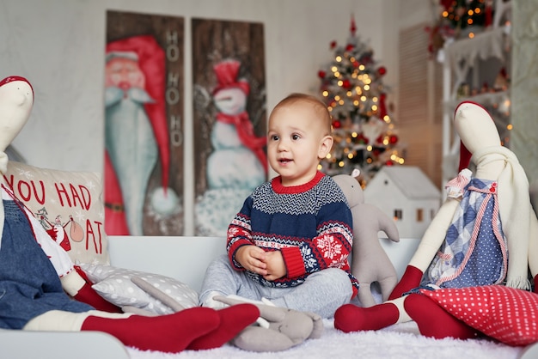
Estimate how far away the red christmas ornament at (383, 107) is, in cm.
514.8
